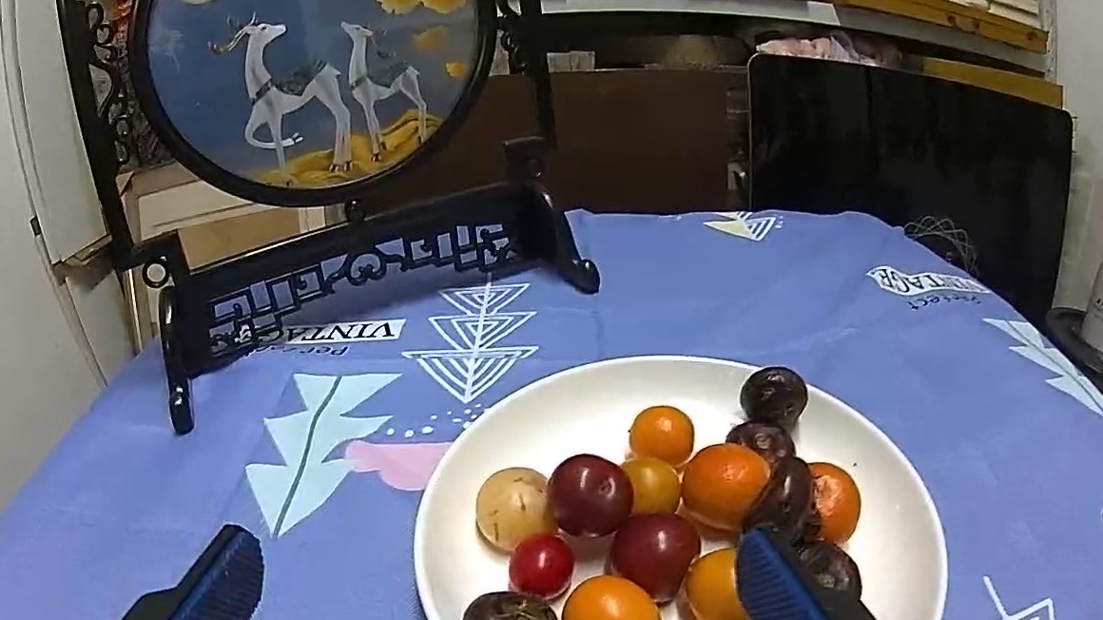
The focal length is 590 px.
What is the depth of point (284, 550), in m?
0.295
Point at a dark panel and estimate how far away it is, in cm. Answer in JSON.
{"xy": [905, 154], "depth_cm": 97.1}
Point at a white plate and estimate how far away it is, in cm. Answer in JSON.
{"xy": [900, 506], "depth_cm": 24.0}
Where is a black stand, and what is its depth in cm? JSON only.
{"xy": [315, 49], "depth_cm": 39.6}
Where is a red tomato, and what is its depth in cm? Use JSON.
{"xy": [541, 565], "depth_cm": 23.8}
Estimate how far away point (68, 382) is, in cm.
113.5
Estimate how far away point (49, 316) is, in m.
1.075
